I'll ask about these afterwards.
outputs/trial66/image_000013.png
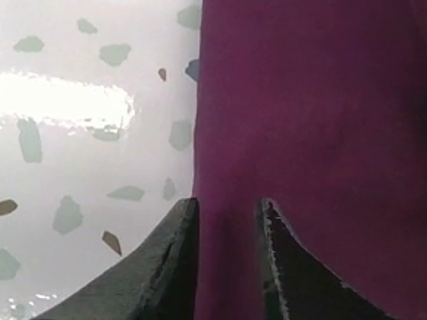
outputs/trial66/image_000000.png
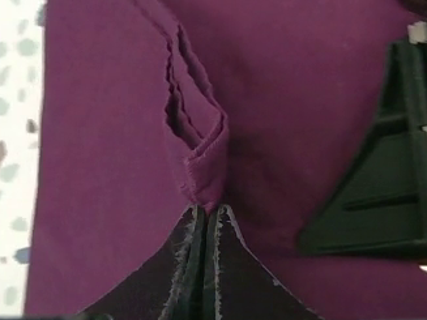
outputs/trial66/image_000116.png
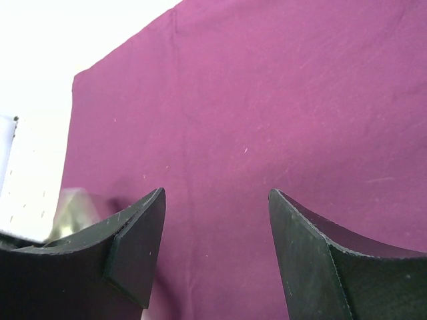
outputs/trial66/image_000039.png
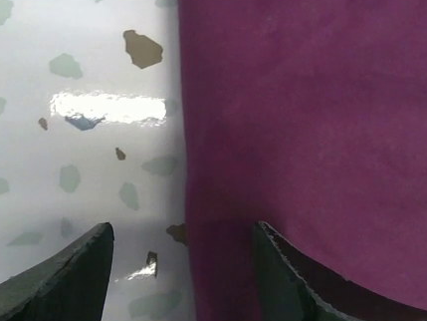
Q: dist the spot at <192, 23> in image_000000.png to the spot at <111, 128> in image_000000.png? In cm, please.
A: 9.1 cm
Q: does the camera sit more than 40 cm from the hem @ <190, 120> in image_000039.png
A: nope
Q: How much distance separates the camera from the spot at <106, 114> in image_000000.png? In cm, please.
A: 33.4 cm
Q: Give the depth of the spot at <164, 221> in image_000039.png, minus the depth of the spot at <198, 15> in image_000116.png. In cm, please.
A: -22.3 cm
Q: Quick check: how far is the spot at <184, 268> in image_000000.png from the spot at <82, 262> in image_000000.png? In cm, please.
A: 24.2 cm
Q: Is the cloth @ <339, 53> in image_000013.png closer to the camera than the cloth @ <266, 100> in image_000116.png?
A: yep
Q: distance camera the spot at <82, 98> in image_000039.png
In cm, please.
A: 16.4 cm
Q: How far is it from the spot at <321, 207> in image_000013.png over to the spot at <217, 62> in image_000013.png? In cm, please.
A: 6.7 cm
